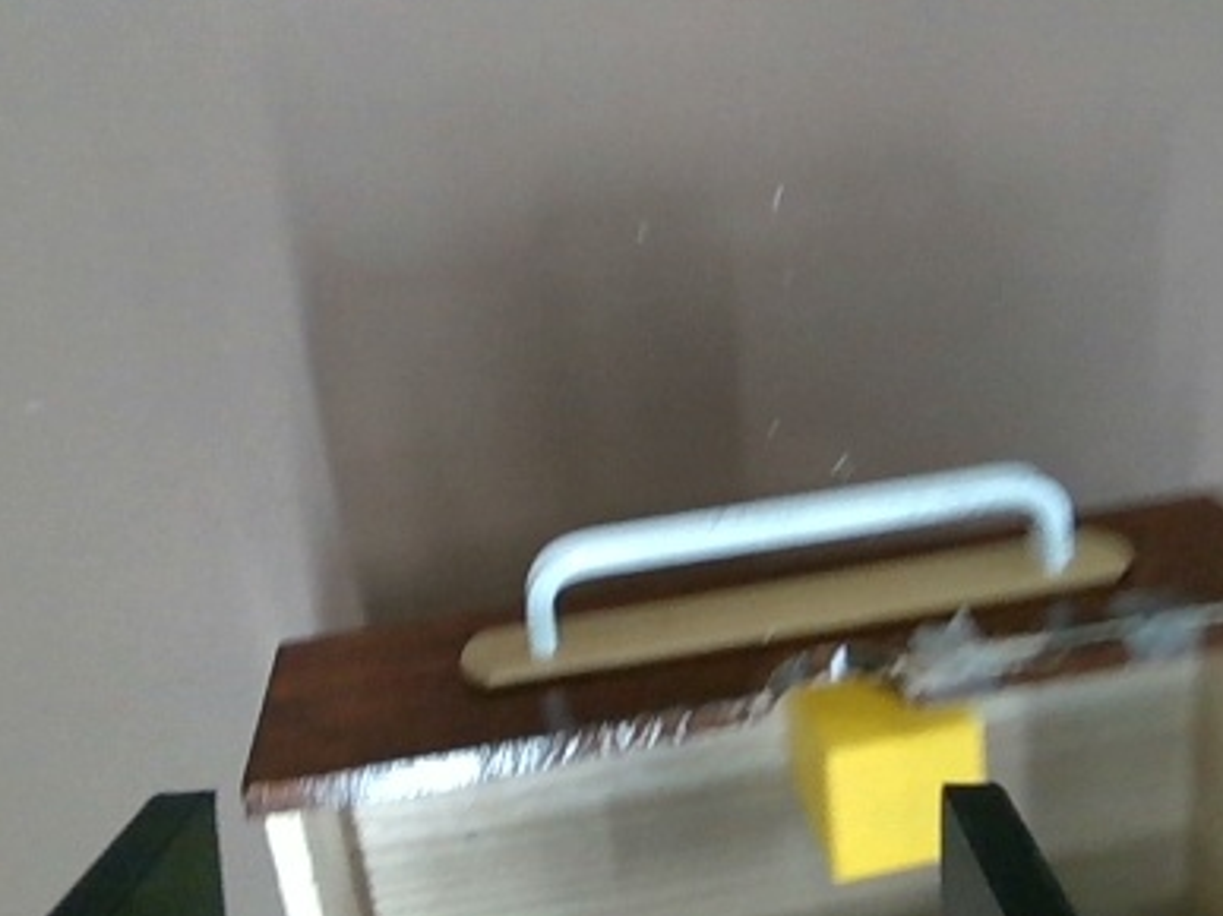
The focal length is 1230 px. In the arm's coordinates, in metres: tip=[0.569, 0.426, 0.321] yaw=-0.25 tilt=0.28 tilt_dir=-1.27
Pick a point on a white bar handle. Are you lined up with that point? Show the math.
White bar handle: pixel (918, 500)
Where the gripper would land: (499, 230)
Gap right in the image ≈ 0.115 m
Gap up in the image ≈ -0.049 m
Image right, in the arm's axes = (cos(yaw), sin(yaw)) = (cos(-0.25), sin(-0.25)) = (0.969, -0.247)
Image up, in the arm's axes = (-sin(yaw), cos(yaw)) = (0.247, 0.969)
Move = gap right × image right + gap up × image up = 0.115 × (0.969, -0.247) + (-0.049) × (0.247, 0.969) = (0.099, -0.076) m
Goal = tip + move = (0.569, 0.426) + (0.099, -0.076) = (0.668, 0.350) m
Distance to move = √(0.099² + (-0.076)²) = 0.125 m
Lined up (within 0.02 m)? 0.125 ≥ 0.02, so no
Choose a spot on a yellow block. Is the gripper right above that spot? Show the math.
Yellow block: pixel (876, 759)
Where the gripper would land: (499, 230)
Gap right in the image ≈ 0.093 m
Gap up in the image ≈ -0.111 m
Image right, in the arm's axes = (cos(yaw), sin(yaw)) = (cos(-0.25), sin(-0.25)) = (0.969, -0.247)
Image up, in the arm's axes = (-sin(yaw), cos(yaw)) = (0.247, 0.969)
Move = gap right × image right + gap up × image up = 0.093 × (0.969, -0.247) + (-0.111) × (0.247, 0.969) = (0.063, -0.131) m
Goal = tip + move = (0.569, 0.426) + (0.063, -0.131) = (0.632, 0.295) m
Distance to move = √(0.063² + (-0.131)²) = 0.145 m
Lined up (within 0.02 m)? 0.145 ≥ 0.02, so no
